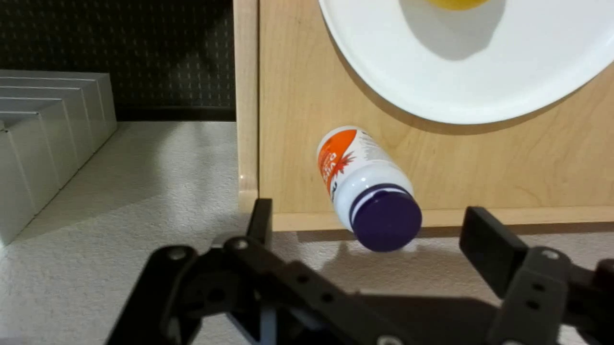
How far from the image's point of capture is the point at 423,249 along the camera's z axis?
0.474 metres

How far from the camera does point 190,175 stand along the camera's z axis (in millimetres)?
644

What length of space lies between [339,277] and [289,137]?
0.211 metres

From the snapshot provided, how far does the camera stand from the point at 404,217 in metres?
0.205

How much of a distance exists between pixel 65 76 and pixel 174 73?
0.276m

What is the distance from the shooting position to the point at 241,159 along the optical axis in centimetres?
31.9

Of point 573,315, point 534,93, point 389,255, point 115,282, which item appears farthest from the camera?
point 389,255

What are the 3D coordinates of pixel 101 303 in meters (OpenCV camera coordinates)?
(-0.214, 0.135, 0.367)

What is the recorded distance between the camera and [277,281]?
8.9cm

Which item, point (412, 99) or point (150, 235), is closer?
point (412, 99)

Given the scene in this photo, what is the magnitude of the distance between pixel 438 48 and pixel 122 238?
436 mm

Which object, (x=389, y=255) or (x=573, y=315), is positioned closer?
(x=573, y=315)

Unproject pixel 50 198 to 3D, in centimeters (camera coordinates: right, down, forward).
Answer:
(-39.2, 3.7, 53.8)

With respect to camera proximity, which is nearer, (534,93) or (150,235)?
(534,93)

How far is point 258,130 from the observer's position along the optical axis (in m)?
0.302

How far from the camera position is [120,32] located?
2.911 feet

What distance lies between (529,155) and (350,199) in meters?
0.204

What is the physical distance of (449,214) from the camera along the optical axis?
33.9 cm

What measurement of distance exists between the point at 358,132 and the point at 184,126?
70.6cm

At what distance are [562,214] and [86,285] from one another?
1.648 ft

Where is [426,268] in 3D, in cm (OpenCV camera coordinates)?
(14.9, 11.8, 44.2)

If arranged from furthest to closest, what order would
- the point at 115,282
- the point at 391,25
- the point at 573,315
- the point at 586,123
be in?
the point at 115,282 > the point at 586,123 > the point at 391,25 > the point at 573,315

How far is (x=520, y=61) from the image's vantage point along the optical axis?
10.32 inches
